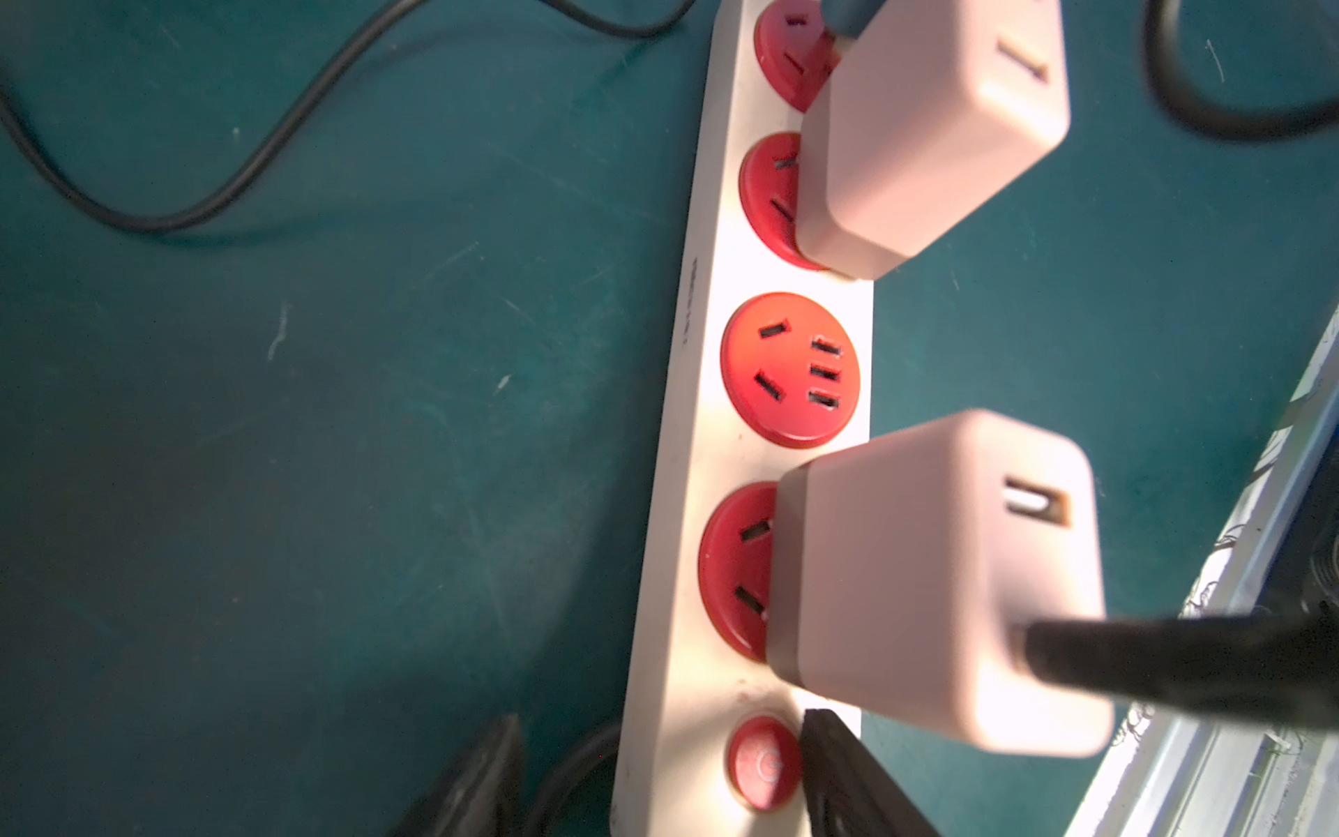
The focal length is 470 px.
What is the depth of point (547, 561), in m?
0.119
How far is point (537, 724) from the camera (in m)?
0.113
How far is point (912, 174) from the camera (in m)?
0.086
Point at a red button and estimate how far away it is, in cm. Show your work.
Pixel: (764, 748)
Endpoints: (729, 771), (800, 756)
Apparent size = √((800 − 729)² + (771 − 756)²) = 73 px
Real size ≈ 1.4 cm
Depth = focal length × real size ÷ apparent size = 470 × 1.4 ÷ 73 = 9.0 cm
